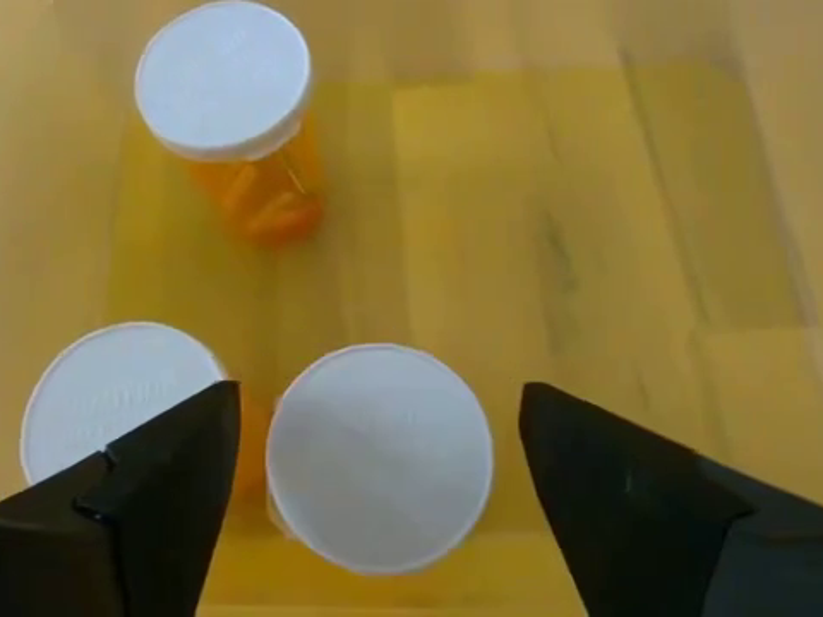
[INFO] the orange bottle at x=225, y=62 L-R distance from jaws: left: 0.038 m
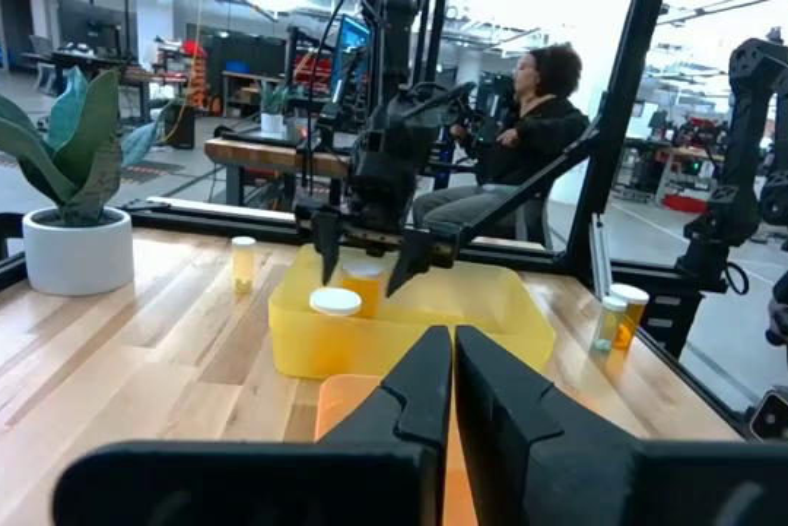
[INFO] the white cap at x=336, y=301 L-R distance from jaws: left: 0.082 m
